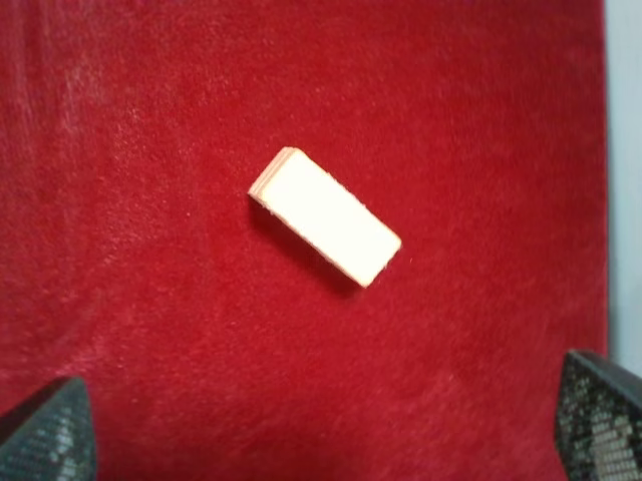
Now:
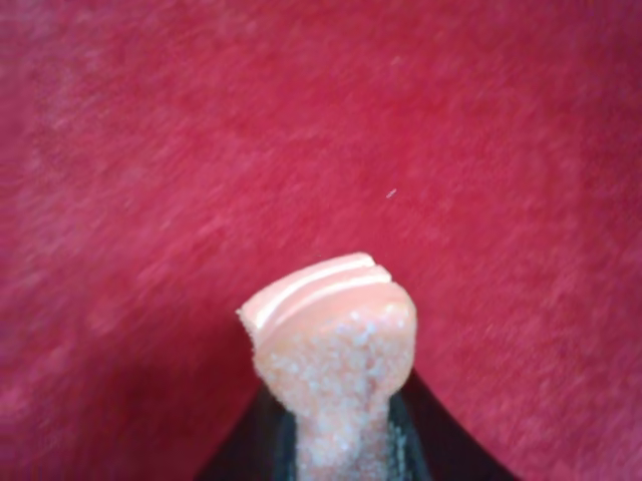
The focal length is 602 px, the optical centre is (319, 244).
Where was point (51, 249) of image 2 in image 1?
[122, 233]
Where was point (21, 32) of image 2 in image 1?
[95, 99]
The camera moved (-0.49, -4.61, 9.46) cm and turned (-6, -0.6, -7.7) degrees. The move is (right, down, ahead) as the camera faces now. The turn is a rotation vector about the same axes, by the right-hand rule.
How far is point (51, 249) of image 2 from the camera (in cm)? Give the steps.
Same point in image 1: (122, 233)
Lens distortion: small
With the camera's turn undone = (122, 233) rotated by (6, 0.6, 7.7) degrees = (135, 144)
Parallax in y = 144 - 249 = -105 px
Pixels from centre = 144 - 244 = -100 px
Depth = (focal length × move down - pixels from centre × move ahead) / parallax = (602 × (-4.61) - (-100) × 9.46) / (-105) = (-2775.22 - (-946)) / (-105) = -1829.22 / (-105) = 17.4 cm
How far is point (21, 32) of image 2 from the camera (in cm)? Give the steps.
Same point in image 1: (95, 99)
Lens distortion: small
With the camera's turn undone = (95, 99) rotated by (6, 0.6, 7.7) degrees = (121, 2)
Parallax in x = 121 - 21 = 100 px
Pixels from centre = 121 - 319 = -198 px
Depth = (focal length × move right - pixels from centre × move ahead) / parallax = (602 × (-0.49) - (-198) × 9.46) / 100 = (-294.98 - (-1873.08)) / 100 = 1578.1 / 100 = 15.8 cm
